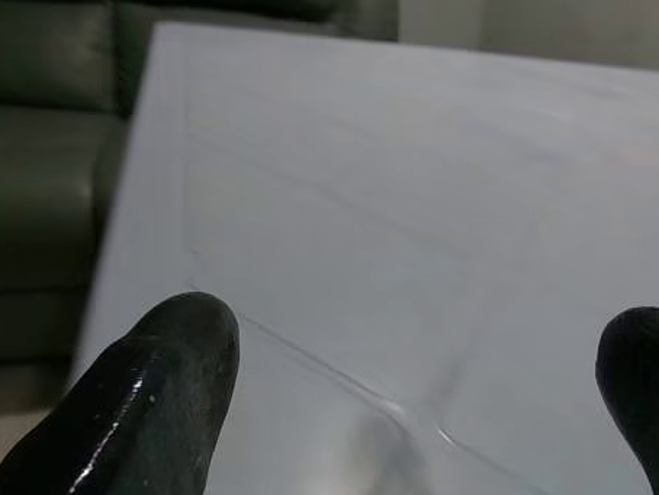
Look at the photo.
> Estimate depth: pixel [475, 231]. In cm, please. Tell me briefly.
Close to 30.9 centimeters.
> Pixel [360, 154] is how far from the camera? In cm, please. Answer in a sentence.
Pixel [360, 154] sits about 39.9 centimeters away.
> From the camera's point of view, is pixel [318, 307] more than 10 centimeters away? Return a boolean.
true
